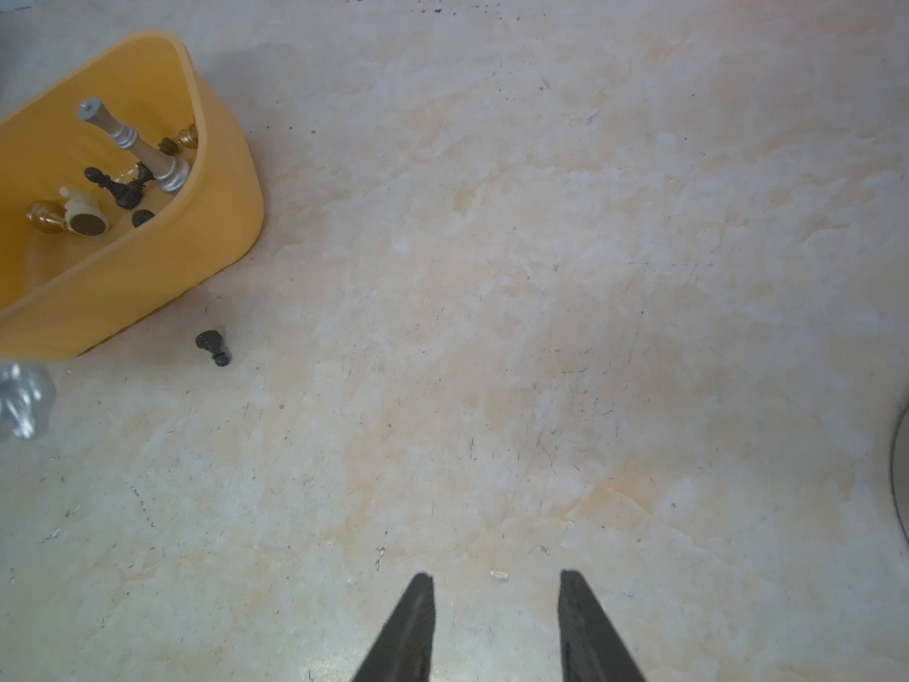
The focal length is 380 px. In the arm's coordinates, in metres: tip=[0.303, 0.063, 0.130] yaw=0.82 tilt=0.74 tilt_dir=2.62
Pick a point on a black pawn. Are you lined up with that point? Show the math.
Black pawn: pixel (211, 342)
Where the gripper would land if lowered straight down: (545, 514)
Offset right in the image ≈ -0.230 m
Offset up in the image ≈ 0.100 m
Image right, in the arm's axes = (cos(yaw), sin(yaw)) = (cos(0.82), sin(0.82)) = (0.682, 0.731)
Image up, in the arm's axes = (-sin(yaw), cos(yaw)) = (-0.731, 0.682)
Move = offset right · image right + offset up · image up = -0.230 · (0.682, 0.731) + 0.100 · (-0.731, 0.682) = (-0.230, -0.100) m
Target = tip + move = (0.303, 0.063) + (-0.230, -0.100) = (0.073, -0.037) m
Distance to move = √((-0.230)² + (-0.100)²) = 0.251 m
Lined up (within 0.02 m)? 0.251 ≥ 0.02, so no
